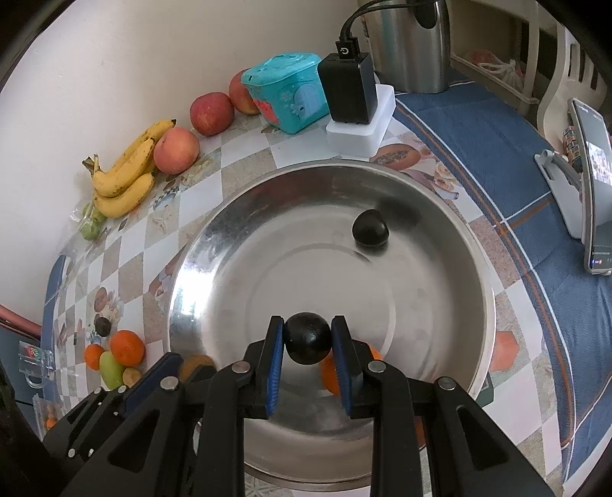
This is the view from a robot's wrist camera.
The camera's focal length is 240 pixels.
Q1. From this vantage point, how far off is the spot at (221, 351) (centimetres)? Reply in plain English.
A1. The spot at (221, 351) lies at roughly 17.1 cm from the camera.

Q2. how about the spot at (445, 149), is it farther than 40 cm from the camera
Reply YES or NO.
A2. NO.

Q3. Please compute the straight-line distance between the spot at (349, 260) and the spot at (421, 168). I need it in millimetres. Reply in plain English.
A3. The actual distance between the spot at (349, 260) and the spot at (421, 168) is close to 113 mm.

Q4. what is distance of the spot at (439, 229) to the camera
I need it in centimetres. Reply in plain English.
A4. The spot at (439, 229) appears at a camera distance of 13.6 cm.

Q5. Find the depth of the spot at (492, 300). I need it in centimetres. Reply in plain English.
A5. The estimated depth of the spot at (492, 300) from the camera is 10.1 cm.

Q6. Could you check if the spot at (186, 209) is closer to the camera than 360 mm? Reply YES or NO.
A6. YES.

